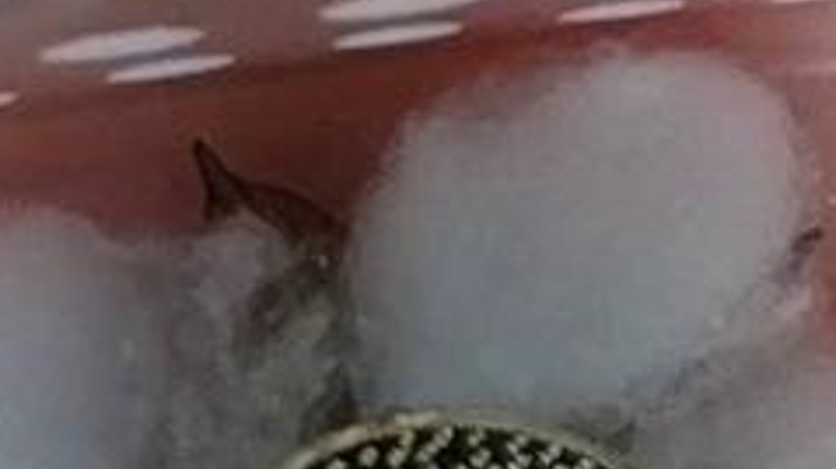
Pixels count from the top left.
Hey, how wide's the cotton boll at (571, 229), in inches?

1.2 inches

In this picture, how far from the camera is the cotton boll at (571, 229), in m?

0.077 meters

